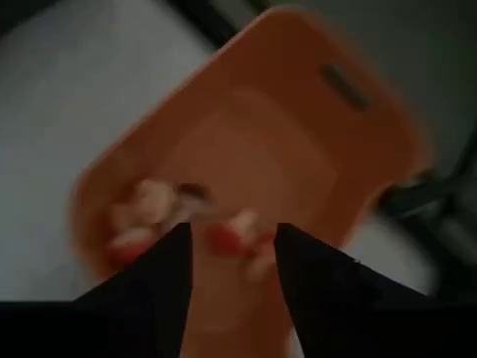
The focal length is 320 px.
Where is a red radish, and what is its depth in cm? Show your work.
Pixel: (231, 235)
Edge pixels: (210, 248), (255, 225)
Size in pixels = √((255 - 210)² + (248 - 225)²) = 51 px
Actual size ≈ 3.6 cm
Distance = focal length × actual size / size in pixels = 320 × 3.6 / 51 = 22.6 cm
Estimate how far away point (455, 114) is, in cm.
168.9
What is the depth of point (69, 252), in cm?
20.0
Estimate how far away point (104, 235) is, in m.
0.180
